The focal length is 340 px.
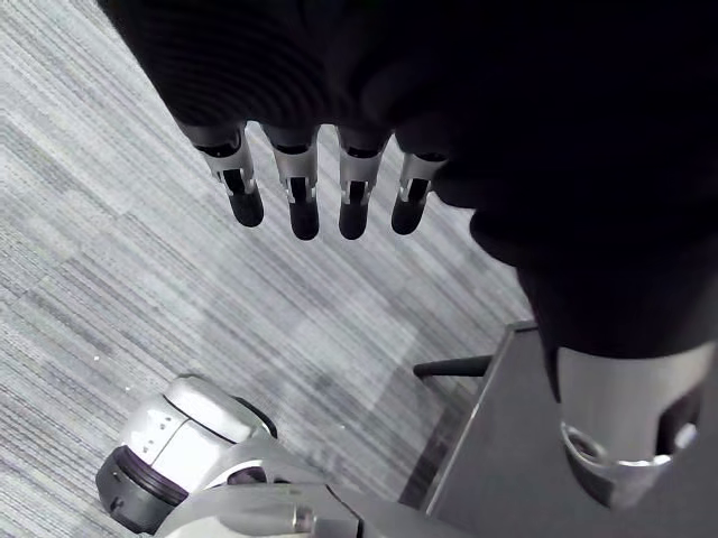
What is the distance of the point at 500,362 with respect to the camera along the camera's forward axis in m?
0.473

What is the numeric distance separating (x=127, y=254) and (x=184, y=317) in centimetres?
13.1

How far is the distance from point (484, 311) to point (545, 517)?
23.19 inches

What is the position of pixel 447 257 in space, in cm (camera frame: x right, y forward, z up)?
(20.0, 82.7, 6.1)

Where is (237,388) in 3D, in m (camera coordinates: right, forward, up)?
(-0.217, 0.568, -0.179)

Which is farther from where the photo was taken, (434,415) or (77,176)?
(434,415)

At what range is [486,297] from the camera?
859 mm

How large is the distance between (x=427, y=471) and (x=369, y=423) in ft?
0.559

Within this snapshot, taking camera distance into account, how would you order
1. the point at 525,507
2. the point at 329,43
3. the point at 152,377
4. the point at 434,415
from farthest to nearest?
the point at 434,415 > the point at 152,377 > the point at 525,507 > the point at 329,43

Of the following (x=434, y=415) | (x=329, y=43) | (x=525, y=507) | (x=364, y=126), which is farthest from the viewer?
(x=434, y=415)

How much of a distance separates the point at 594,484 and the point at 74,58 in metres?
0.833

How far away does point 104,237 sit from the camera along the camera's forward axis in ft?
1.726

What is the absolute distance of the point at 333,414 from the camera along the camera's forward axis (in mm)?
633

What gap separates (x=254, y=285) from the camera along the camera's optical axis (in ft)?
2.009

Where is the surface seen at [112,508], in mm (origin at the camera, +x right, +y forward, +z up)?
(-181, 240, -162)

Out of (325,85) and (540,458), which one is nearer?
(325,85)

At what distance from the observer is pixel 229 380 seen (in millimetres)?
565

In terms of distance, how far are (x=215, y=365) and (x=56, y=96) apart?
1.648 feet

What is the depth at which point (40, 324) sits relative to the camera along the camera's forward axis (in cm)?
47.2

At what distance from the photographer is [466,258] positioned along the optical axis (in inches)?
33.64

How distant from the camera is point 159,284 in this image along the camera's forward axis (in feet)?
1.793

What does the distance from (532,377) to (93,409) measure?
0.599 m

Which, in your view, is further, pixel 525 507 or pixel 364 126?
pixel 525 507
